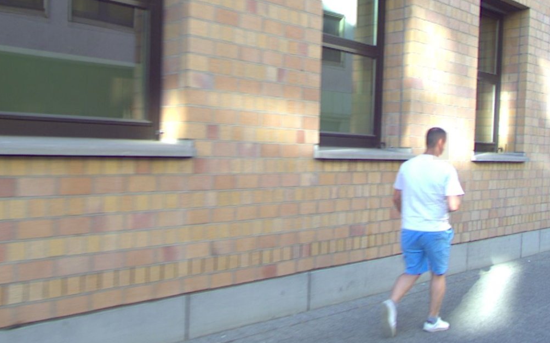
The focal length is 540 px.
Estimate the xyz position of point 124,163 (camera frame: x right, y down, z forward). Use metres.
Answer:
(-1.03, -0.05, 3.62)

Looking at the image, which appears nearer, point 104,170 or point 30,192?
point 30,192

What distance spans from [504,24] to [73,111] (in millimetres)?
6951

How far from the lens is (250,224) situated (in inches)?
176

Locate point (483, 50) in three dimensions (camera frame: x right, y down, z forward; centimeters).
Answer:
(313, -178, 865)

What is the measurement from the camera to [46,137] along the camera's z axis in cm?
336

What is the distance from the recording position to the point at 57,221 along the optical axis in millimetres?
3294

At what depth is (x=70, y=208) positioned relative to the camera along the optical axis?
3.35 m

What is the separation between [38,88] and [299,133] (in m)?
2.26

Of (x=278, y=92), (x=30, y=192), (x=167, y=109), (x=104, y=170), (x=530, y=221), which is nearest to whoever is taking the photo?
(x=30, y=192)

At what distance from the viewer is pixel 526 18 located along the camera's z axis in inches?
324

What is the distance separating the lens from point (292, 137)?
15.7 ft

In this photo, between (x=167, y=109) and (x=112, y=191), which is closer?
(x=112, y=191)

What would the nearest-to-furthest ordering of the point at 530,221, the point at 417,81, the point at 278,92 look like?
the point at 278,92 → the point at 417,81 → the point at 530,221

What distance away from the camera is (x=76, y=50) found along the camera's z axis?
3713 millimetres

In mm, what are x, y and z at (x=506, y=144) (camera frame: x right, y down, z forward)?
(3342, -392, 8398)

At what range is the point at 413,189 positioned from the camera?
4.69 m

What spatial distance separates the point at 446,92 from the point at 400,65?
2.49 feet

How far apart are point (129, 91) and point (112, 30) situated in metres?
0.46

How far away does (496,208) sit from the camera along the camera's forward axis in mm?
7642

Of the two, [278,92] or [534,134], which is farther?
[534,134]

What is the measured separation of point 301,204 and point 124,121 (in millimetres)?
1786

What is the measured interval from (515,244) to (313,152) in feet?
14.8
